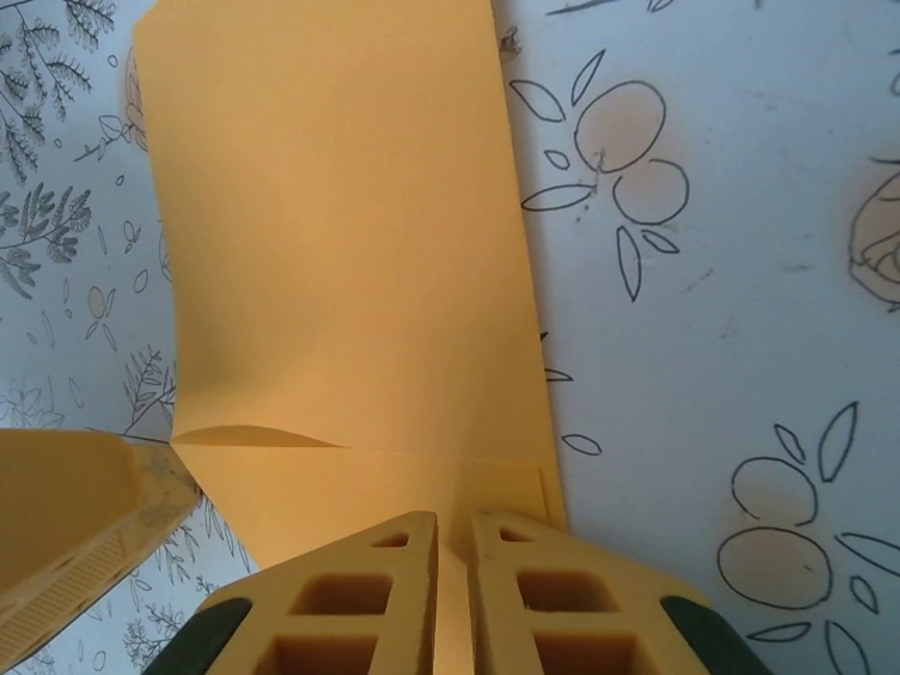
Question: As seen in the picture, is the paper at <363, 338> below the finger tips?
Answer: No.

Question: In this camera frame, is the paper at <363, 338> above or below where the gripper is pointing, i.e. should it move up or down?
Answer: Looks like up.

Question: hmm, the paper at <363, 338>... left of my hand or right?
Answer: Left, that's it.

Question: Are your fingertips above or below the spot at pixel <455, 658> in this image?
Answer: The fingertips appear above the spot at pixel <455, 658> in the image.

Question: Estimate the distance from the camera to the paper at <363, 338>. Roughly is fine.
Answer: I'd say 102 millimetres.

